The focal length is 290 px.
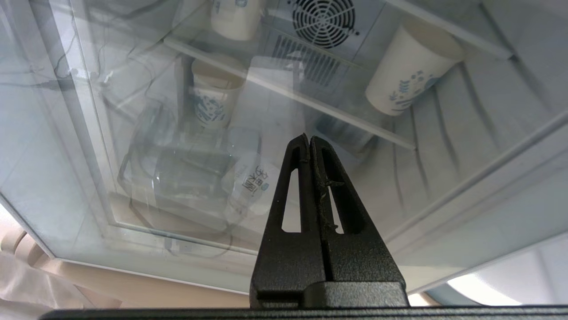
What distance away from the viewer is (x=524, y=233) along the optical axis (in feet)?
0.536

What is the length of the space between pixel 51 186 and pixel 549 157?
14.21 inches

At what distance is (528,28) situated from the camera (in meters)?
0.198

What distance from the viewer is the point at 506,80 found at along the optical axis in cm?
20.4

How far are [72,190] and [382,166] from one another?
0.323 meters

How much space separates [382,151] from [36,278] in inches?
16.57

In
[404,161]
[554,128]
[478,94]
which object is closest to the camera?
[554,128]

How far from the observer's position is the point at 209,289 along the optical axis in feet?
1.102

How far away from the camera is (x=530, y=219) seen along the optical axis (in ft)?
0.533

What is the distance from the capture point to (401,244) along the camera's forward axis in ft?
0.904

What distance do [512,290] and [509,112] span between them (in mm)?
472

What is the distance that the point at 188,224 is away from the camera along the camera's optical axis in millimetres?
340

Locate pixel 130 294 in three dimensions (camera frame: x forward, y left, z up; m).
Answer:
(0.322, 0.174, -0.151)

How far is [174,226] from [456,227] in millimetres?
291

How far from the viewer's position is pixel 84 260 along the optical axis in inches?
12.53

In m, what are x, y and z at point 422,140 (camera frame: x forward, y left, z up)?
(0.283, -0.138, 0.020)

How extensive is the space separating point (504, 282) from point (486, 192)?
446 mm

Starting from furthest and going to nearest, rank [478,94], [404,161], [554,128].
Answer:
[404,161] > [478,94] > [554,128]

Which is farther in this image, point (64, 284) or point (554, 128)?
point (64, 284)

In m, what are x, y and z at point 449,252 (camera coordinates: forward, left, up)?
(0.215, -0.126, -0.070)

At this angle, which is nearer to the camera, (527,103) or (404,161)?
(527,103)

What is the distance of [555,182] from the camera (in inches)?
6.06

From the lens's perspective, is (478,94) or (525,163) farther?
(478,94)
